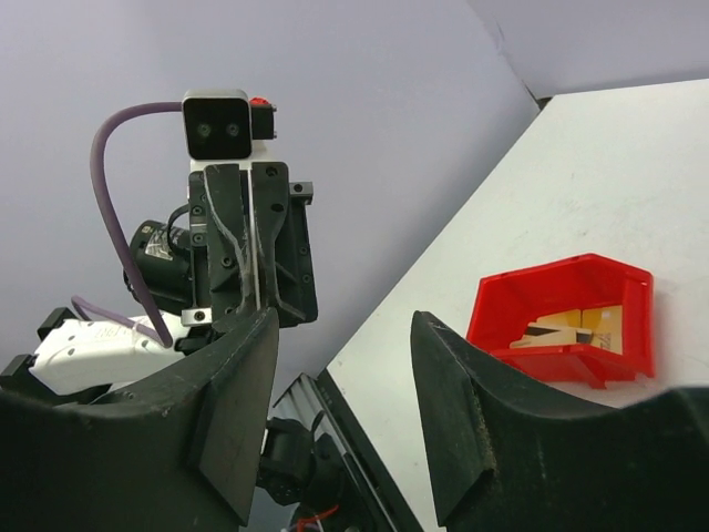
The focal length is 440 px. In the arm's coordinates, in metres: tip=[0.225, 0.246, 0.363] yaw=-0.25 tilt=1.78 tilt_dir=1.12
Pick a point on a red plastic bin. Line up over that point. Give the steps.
Red plastic bin: at (584, 282)
Where the gripper would land: below the image
Offset right in the image ≈ 0.066 m
Offset up in the image ≈ 0.277 m
Image right, in the arm's axes = (cos(yaw), sin(yaw)) = (cos(-0.25), sin(-0.25)) = (0.969, -0.247)
Image up, in the arm's axes = (-sin(yaw), cos(yaw)) = (0.247, 0.969)
Move = offset right · image right + offset up · image up = 0.066 · (0.969, -0.247) + 0.277 · (0.247, 0.969) = (0.132, 0.252) m
New position = tip + move = (0.225, 0.246) + (0.132, 0.252) = (0.357, 0.498) m
Distance to move = √(0.132² + 0.252²) = 0.284 m
Lined up to begin with (within 0.02 m)? 0.284 ≥ 0.02, so no
